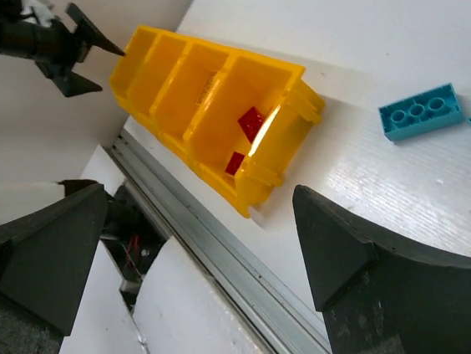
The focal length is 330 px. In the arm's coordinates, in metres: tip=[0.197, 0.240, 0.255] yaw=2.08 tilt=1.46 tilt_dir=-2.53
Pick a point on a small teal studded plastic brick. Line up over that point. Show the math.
Small teal studded plastic brick: pixel (427, 111)
Spot straight below the gripper: (386, 270)
Error right in the picture ≈ 0.077 m
Error up in the picture ≈ 0.128 m
Picture right, in the arm's axes = (cos(yaw), sin(yaw)) = (cos(2.08), sin(2.08)) = (-0.487, 0.873)
Picture up, in the arm's axes = (-sin(yaw), cos(yaw)) = (-0.873, -0.487)
Move = error right * picture right + error up * picture up = 0.077 * (-0.487, 0.873) + 0.128 * (-0.873, -0.487) = (-0.149, 0.005) m
New position = tip + move = (0.197, 0.240) + (-0.149, 0.005) = (0.048, 0.245) m
Distance to move = sqrt((-0.149)^2 + 0.005^2) = 0.149 m
Already lined up (within 0.02 m)? 0.149 >= 0.02, so no
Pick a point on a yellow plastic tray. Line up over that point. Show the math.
Yellow plastic tray: pixel (185, 86)
Spot straight below the gripper: (386, 270)
Error right in the picture ≈ -0.212 m
Error up in the picture ≈ 0.309 m
Picture right, in the arm's axes = (cos(yaw), sin(yaw)) = (cos(2.08), sin(2.08)) = (-0.487, 0.873)
Picture up, in the arm's axes = (-sin(yaw), cos(yaw)) = (-0.873, -0.487)
Move = error right * picture right + error up * picture up = -0.212 * (-0.487, 0.873) + 0.309 * (-0.873, -0.487) = (-0.167, -0.336) m
New position = tip + move = (0.197, 0.240) + (-0.167, -0.336) = (0.030, -0.096) m
Distance to move = sqrt((-0.167)^2 + (-0.336)^2) = 0.375 m
Already lined up (within 0.02 m)? 0.375 >= 0.02, so no
